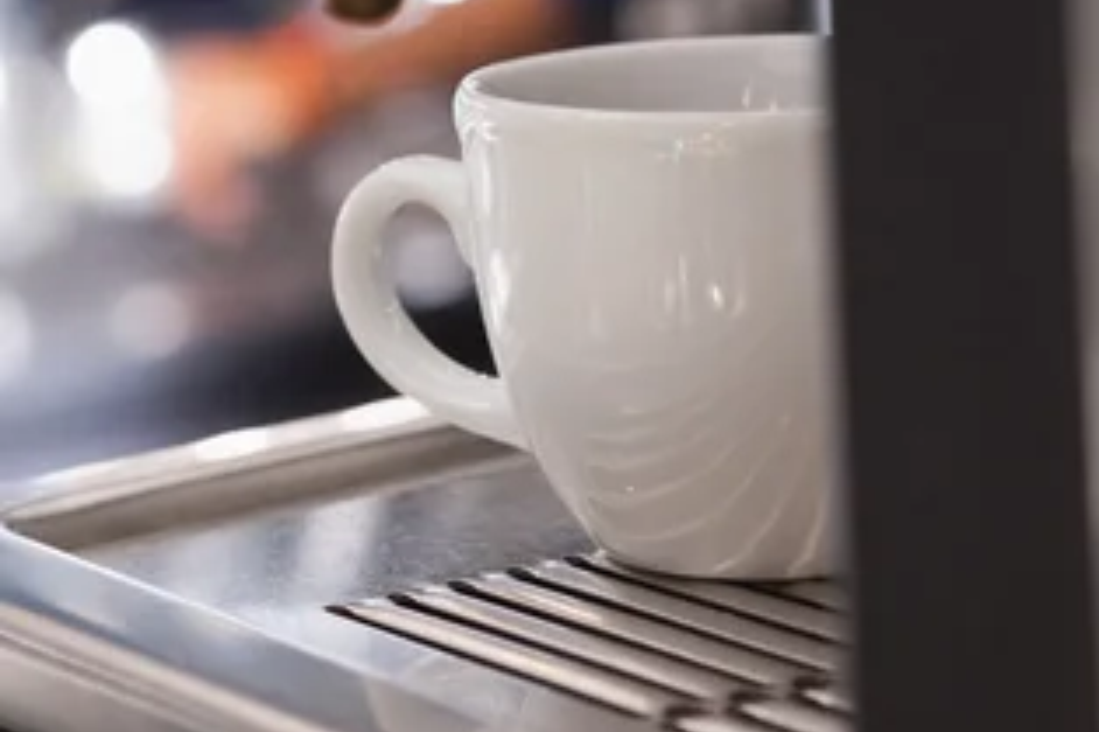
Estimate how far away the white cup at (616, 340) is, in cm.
55.0
